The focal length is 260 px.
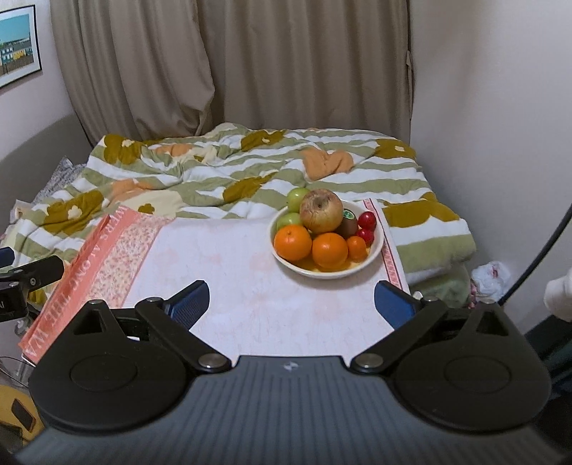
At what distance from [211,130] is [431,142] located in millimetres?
1239

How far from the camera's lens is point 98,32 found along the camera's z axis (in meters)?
0.981

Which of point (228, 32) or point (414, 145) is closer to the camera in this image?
point (228, 32)

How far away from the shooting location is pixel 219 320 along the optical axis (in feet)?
1.202

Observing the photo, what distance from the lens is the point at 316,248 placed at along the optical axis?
16.09 inches

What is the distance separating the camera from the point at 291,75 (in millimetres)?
1353

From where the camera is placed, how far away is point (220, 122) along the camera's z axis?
1512 millimetres

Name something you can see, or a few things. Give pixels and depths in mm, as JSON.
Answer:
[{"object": "towel-covered table", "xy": [232, 272], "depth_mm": 440}, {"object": "kiwi", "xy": [349, 224], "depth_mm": 452}, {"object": "large brownish apple", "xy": [321, 211], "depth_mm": 412}, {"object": "wall", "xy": [501, 125], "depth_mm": 602}, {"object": "flowered striped duvet", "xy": [232, 172], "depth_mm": 1089}]

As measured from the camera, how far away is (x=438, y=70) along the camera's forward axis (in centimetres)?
90.3

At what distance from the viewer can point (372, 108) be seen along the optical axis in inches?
57.06

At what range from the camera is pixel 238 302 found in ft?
1.286

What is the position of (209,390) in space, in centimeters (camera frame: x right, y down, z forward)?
(-1.7, 3.5, 4.6)

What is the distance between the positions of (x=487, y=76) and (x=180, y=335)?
39.77 inches

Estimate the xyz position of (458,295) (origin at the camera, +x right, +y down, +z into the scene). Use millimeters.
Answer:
(492, 217, 643)

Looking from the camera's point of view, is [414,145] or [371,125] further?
[371,125]

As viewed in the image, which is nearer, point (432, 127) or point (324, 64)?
point (432, 127)

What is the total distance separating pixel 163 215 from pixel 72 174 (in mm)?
867

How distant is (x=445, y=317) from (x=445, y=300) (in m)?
0.721
